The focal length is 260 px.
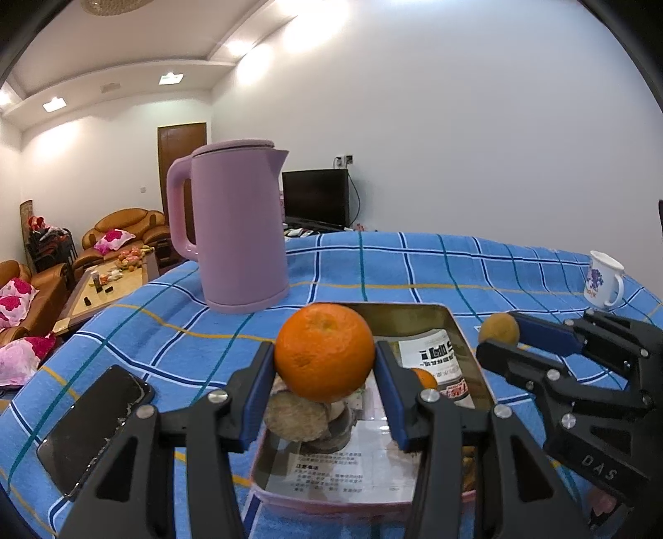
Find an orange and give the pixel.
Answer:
(324, 352)

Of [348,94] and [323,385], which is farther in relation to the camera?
[348,94]

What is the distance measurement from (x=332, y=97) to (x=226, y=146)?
1.96 metres

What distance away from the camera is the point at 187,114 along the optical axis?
3.09m

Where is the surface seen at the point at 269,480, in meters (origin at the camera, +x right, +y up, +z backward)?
(-0.037, -0.131, -0.128)

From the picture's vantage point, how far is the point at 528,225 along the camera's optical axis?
102.7 cm

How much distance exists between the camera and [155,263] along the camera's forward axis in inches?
62.68

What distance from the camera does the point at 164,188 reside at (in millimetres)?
3325

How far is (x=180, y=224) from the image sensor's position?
1.139 feet

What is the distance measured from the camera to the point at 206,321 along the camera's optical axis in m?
0.31

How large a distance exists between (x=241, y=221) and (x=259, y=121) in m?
2.88

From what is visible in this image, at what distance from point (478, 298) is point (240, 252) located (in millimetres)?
359

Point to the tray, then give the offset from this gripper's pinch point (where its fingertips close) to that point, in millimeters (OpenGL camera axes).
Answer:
(465, 344), offset (124, -18, -62)

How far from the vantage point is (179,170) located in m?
0.30

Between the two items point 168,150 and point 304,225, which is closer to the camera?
point 304,225

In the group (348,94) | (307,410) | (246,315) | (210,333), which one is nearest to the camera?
(307,410)

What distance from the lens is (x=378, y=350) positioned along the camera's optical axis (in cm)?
10.8

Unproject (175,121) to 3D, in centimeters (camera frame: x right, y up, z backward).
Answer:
(-246.3, 267.3, -300.6)

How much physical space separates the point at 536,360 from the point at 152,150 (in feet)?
15.02
